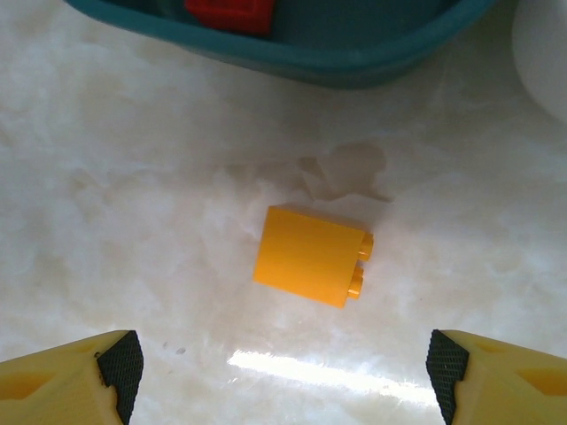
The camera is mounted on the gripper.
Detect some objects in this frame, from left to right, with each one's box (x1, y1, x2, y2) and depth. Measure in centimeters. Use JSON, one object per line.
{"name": "teal plastic container", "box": [66, 0, 496, 89], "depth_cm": 15.4}
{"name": "orange toy block", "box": [253, 206, 374, 308], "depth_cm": 13.5}
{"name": "white round object", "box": [512, 0, 567, 123], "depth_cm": 10.6}

